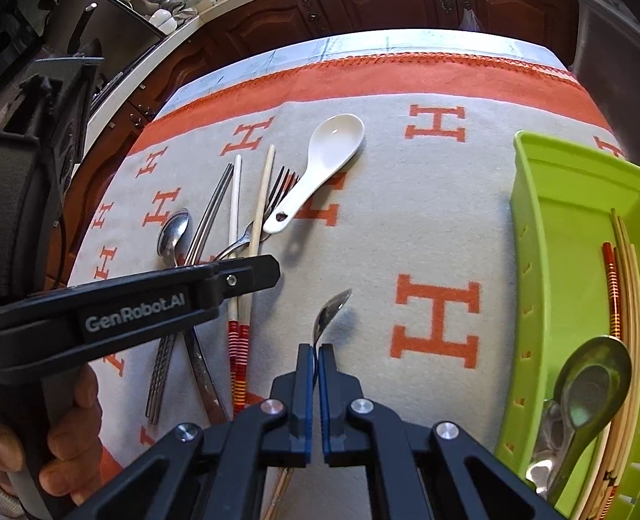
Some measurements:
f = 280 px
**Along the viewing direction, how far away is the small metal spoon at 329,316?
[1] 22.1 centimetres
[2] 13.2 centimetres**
[2]

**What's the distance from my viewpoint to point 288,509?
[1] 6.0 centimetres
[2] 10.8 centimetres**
[2]

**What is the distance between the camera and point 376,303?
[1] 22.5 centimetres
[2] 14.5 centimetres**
[2]

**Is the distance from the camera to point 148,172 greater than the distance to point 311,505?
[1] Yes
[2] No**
[1]

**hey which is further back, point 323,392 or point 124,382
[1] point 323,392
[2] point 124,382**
[2]

